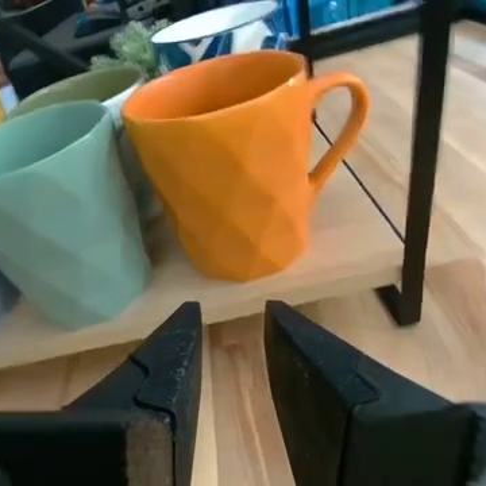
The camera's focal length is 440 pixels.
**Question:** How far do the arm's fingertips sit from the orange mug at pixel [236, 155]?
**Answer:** 4 inches

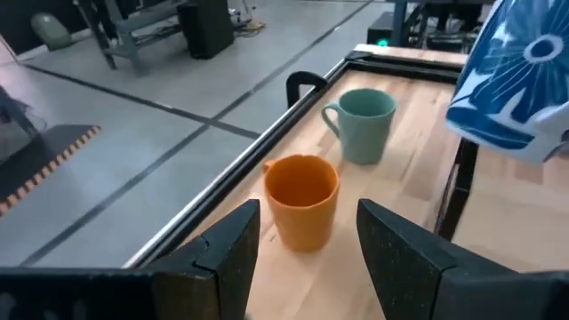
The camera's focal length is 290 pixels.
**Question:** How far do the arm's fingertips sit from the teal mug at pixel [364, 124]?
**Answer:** 13 inches

